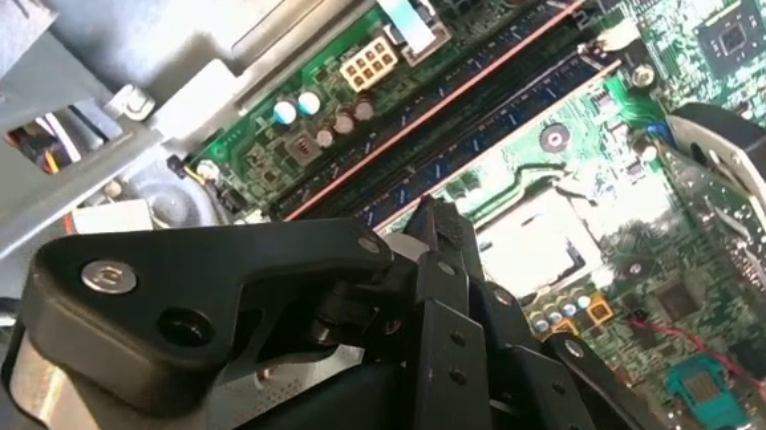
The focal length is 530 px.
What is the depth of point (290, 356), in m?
0.10
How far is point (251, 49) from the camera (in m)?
0.20
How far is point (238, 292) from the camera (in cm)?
7.9
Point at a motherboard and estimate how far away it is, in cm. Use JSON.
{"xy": [526, 120], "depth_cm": 17.0}
